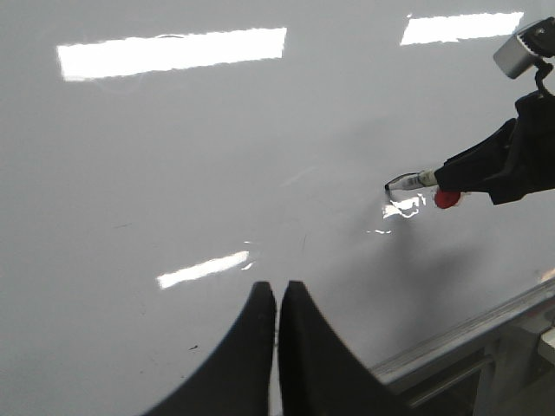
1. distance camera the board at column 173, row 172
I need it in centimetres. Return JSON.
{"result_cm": 36.4}
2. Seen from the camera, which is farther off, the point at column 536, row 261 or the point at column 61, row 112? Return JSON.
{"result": "point at column 536, row 261"}
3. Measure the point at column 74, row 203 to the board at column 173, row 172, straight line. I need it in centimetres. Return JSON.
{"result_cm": 7.9}
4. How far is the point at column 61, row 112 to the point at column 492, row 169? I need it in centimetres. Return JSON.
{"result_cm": 33.9}
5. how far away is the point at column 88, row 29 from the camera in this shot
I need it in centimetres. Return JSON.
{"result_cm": 35.9}
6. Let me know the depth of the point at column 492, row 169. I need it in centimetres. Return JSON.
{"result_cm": 33.3}
